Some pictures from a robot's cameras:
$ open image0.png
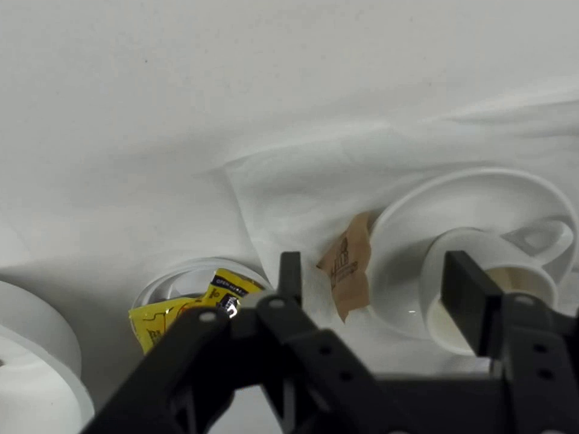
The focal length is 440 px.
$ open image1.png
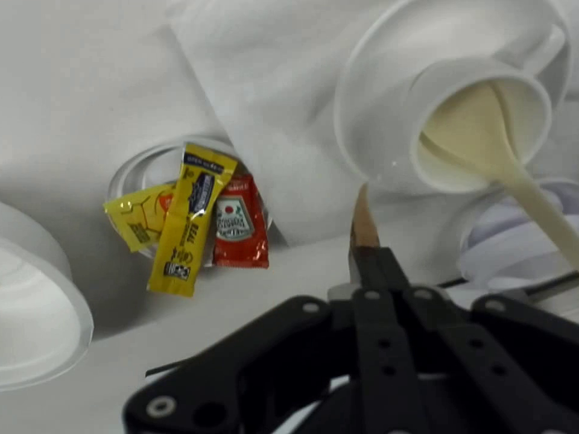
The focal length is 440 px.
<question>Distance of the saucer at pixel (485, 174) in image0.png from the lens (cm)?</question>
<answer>Approx. 21.2 cm</answer>
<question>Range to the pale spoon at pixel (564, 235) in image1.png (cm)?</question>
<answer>Approx. 19.9 cm</answer>
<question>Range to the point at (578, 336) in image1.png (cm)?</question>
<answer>Approx. 10.6 cm</answer>
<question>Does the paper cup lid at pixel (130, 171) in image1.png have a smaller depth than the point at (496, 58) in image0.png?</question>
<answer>No</answer>
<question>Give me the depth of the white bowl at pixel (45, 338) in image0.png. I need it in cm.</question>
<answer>Approx. 23.2 cm</answer>
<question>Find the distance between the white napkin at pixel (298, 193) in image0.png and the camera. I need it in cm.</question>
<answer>Approx. 23.5 cm</answer>
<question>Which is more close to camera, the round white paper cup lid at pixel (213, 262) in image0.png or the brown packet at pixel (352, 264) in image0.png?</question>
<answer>The brown packet</answer>
